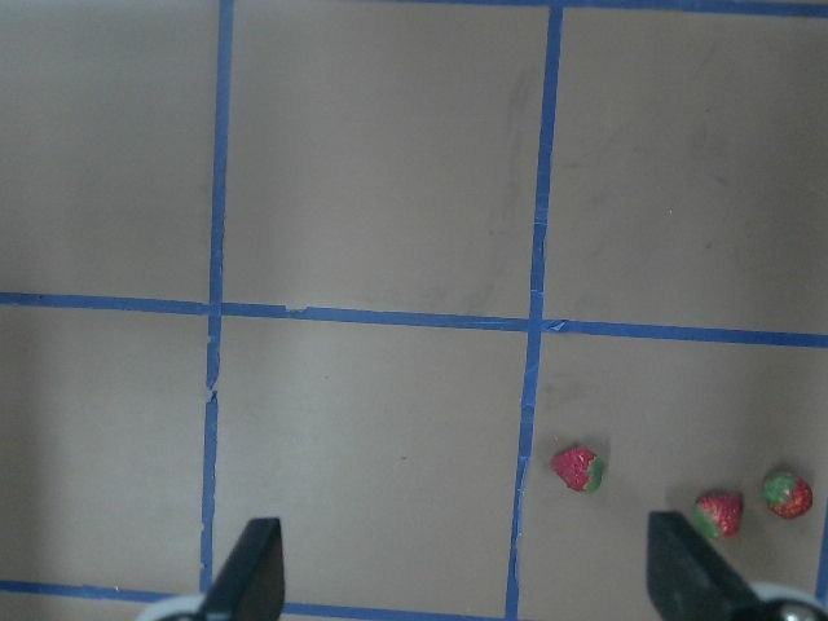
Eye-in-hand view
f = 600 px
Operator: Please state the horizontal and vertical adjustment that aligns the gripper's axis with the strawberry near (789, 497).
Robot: Right: 25.2 centimetres, down: 10.2 centimetres.
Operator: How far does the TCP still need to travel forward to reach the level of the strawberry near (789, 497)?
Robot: 26.0 centimetres.
